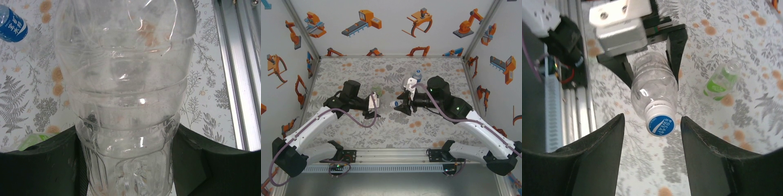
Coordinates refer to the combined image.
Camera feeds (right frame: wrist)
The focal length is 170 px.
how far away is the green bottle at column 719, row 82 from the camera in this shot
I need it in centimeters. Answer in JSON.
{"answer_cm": 41}
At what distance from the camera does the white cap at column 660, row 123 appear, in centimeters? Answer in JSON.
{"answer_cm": 16}
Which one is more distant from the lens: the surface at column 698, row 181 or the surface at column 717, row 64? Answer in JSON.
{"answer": "surface at column 717, row 64"}
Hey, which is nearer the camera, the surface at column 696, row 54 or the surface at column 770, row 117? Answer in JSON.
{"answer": "surface at column 770, row 117"}
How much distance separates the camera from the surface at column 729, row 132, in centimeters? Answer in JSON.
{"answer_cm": 47}
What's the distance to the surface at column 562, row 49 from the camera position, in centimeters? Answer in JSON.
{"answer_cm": 42}
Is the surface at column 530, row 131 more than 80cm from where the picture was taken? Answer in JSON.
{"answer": false}
